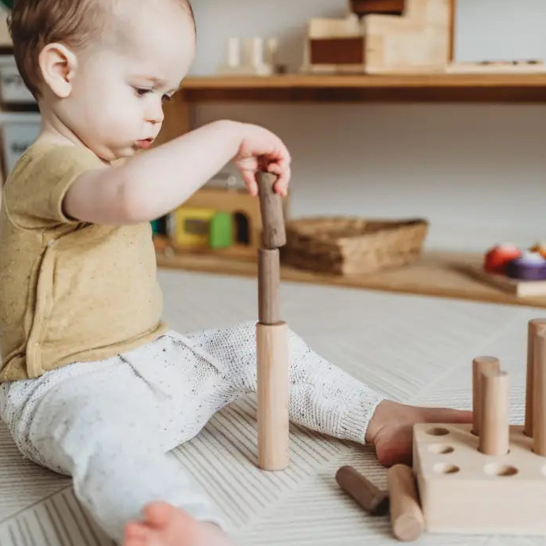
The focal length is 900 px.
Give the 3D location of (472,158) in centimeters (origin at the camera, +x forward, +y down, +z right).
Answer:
(189, -24, 42)

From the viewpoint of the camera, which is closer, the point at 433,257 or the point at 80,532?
the point at 80,532

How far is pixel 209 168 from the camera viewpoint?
746 mm

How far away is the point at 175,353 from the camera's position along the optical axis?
901mm

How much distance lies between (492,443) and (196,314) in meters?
0.78

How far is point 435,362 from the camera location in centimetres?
118

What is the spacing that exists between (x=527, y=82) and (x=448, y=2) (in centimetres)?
33

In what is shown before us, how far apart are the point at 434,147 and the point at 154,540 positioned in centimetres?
146

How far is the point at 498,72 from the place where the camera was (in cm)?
153

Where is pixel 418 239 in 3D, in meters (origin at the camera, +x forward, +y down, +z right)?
(1.75, -0.07, 0.28)

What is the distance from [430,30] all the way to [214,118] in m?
0.63

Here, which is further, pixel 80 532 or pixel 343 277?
pixel 343 277

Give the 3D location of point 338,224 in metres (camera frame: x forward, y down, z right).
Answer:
(1.86, -0.10, 0.14)

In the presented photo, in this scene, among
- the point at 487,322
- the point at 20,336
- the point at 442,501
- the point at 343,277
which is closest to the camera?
the point at 442,501

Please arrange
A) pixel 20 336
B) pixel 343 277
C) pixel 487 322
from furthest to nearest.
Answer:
pixel 343 277
pixel 487 322
pixel 20 336

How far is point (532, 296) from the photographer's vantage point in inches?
59.4

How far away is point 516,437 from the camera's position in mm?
782

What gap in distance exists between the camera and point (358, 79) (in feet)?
5.32

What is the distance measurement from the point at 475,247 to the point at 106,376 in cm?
124

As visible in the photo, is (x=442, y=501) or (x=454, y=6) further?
(x=454, y=6)

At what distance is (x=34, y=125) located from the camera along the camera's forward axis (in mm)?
2171

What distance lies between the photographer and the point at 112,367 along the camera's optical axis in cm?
85

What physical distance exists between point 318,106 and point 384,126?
0.55 feet
